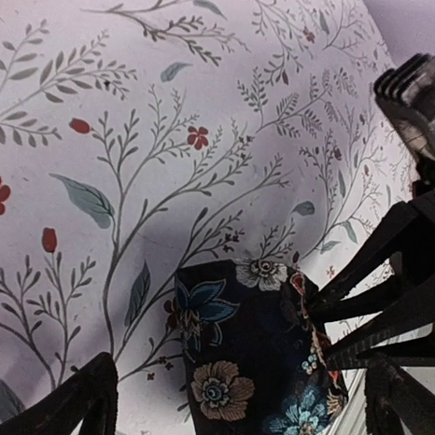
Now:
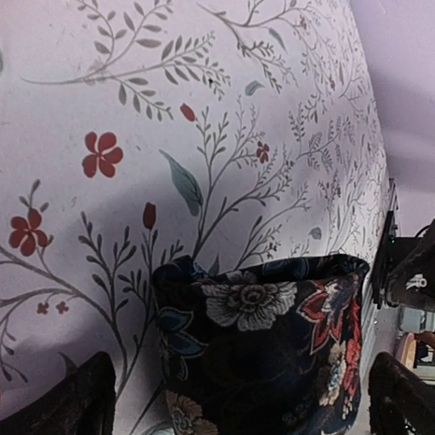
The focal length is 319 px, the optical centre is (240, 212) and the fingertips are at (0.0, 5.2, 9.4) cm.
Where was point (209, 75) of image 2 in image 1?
[105, 77]
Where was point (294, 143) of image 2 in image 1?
[251, 115]
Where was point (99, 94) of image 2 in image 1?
out of view
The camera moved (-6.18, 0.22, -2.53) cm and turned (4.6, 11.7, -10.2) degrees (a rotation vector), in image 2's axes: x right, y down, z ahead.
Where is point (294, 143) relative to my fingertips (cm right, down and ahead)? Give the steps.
Same point in image 1: (251, 115)
Lens distortion: small
Without the rotation = (251, 115) rotated by (-4.6, -11.7, 10.2) degrees = (201, 139)
Parallax in x = 201 - 294 = -93 px
Pixels from centre = 201 - 240 = -39 px
Depth = (focal length · move right - pixels from centre · move ahead) / parallax = (319 · (-6.18) - (-39) · (-2.53)) / (-93) = (-1971.42 - 98.67) / (-93) = -2070.09 / (-93) = 22.3 cm
Right of the camera = (x - centre x) · depth / focal length = (294 - 240) · 22.3 / 319 = 3.8 cm
Down from the camera = (y - centre y) · depth / focal length = (143 - 212) · 22.3 / 319 = -4.8 cm
Offset = (right, down, depth) - fingertips = (3.8, -4.8, 22.3) - (0.0, 5.2, 9.4) = (3.8, -10.0, 12.9) cm
Would closing now pinch that exact spot? no
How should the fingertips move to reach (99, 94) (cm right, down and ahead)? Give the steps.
Same point in image 1: out of view, so can't triangulate
Depth by eye ≈ 9.7 cm
Right of the camera ≈ -4.8 cm
Down from the camera ≈ -4.0 cm
Offset = (right, down, depth) - fingertips = (-4.8, -4.0, 9.7) - (0.0, 5.2, 9.4) = (-4.8, -9.2, 0.3) cm
Would closing now pinch that exact spot? no
